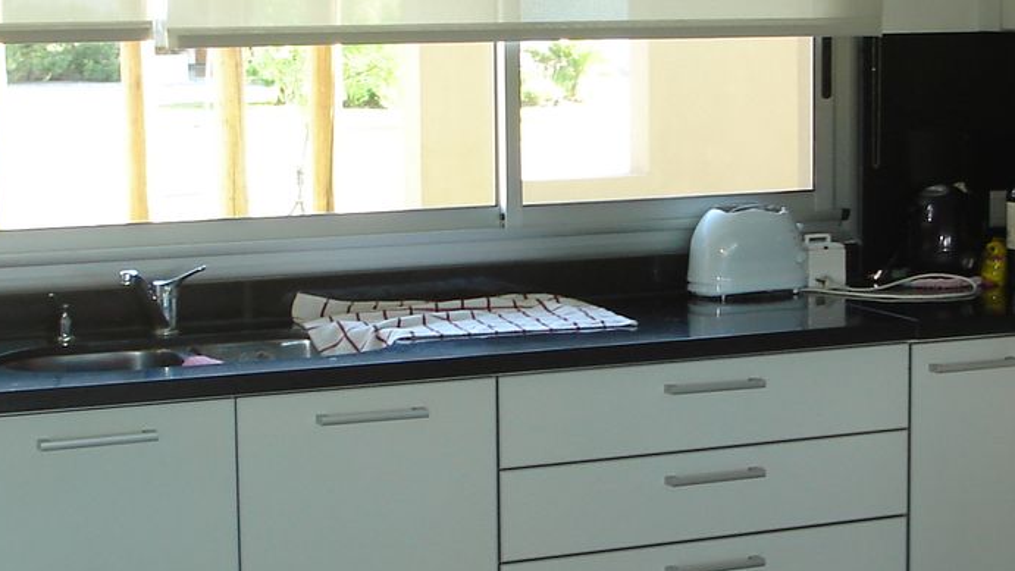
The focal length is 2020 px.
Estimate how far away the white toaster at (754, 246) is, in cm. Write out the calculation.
Endpoints: (688, 253), (806, 253)
Real span ≈ 25.9 cm
Apparent span = 806 − 688 = 118 px
Depth = focal length × real span ÷ apparent span = 2020 × 25.9 ÷ 118 = 443.4 cm
